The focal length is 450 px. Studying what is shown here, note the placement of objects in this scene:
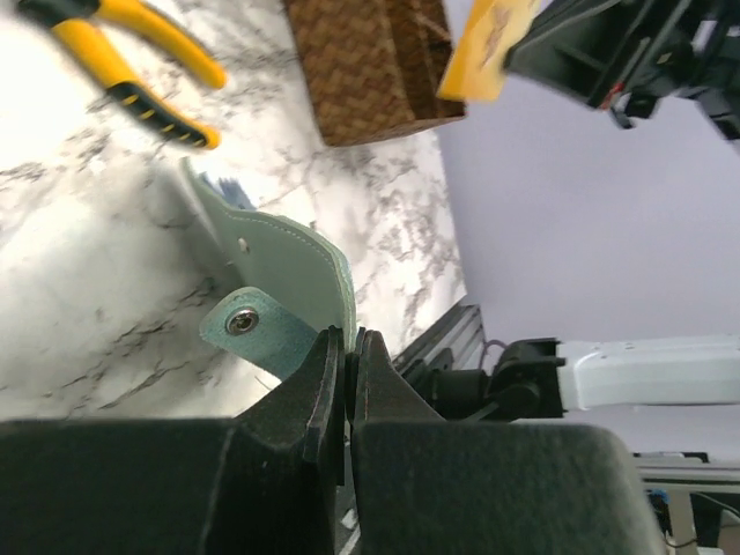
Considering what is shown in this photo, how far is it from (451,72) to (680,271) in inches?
23.54

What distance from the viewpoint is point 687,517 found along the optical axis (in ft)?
2.405

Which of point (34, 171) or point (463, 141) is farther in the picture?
point (463, 141)

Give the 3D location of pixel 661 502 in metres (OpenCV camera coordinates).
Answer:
(0.471, 0.359, 0.733)

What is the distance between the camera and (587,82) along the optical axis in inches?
12.06

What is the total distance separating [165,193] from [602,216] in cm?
66.2

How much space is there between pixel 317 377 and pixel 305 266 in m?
0.051

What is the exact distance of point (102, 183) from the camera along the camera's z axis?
0.193 metres

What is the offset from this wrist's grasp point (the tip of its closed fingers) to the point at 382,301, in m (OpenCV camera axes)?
(0.015, -0.001, 0.300)

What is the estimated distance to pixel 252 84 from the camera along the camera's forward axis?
30.1 centimetres

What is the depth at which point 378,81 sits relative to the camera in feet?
1.125

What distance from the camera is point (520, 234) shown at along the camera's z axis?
2.451 ft

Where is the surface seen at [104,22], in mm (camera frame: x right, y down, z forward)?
(-123, -119, 204)

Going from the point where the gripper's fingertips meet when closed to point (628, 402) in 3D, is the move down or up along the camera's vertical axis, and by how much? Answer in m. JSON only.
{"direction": "down", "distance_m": 0.094}

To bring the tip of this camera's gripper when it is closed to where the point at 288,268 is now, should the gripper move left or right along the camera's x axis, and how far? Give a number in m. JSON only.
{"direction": "left", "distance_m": 0.021}

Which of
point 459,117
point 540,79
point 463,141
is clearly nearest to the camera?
point 540,79

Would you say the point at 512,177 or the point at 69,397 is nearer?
the point at 69,397

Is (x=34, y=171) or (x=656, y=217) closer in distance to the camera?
(x=34, y=171)

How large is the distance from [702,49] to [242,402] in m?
0.422

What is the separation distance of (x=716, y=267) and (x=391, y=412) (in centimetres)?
75.9

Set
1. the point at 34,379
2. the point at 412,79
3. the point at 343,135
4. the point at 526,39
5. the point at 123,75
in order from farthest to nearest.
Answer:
1. the point at 412,79
2. the point at 343,135
3. the point at 526,39
4. the point at 123,75
5. the point at 34,379

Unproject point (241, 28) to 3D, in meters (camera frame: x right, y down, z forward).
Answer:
(-0.088, -0.169, 0.297)

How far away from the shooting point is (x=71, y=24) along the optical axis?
7.03 inches

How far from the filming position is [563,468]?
0.031m

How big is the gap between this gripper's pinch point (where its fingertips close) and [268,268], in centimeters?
3.9

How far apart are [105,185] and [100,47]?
56 mm

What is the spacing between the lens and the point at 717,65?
326 mm
